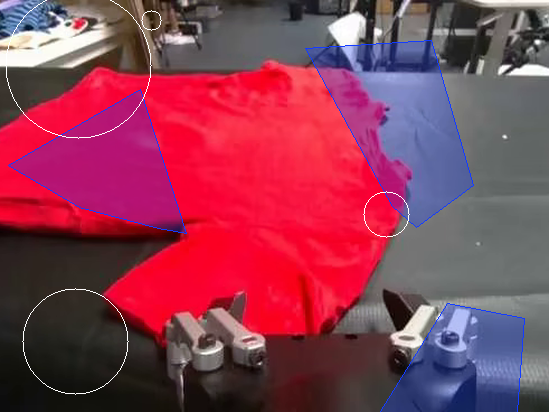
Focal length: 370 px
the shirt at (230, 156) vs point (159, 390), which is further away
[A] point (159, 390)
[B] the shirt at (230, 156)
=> [B] the shirt at (230, 156)
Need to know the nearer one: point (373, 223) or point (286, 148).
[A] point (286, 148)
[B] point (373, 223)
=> [B] point (373, 223)
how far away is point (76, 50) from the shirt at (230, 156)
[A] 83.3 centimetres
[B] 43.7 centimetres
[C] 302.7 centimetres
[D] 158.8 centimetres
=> [A] 83.3 centimetres
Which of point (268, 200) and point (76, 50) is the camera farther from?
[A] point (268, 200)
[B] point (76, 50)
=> [B] point (76, 50)
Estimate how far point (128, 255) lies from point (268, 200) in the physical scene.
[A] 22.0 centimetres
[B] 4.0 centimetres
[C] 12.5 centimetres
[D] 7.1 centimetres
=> [C] 12.5 centimetres
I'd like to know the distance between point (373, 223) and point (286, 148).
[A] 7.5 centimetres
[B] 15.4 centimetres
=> [B] 15.4 centimetres
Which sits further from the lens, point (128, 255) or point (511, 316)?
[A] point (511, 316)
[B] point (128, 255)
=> [B] point (128, 255)
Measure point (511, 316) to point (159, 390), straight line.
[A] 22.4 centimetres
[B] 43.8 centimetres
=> [A] 22.4 centimetres
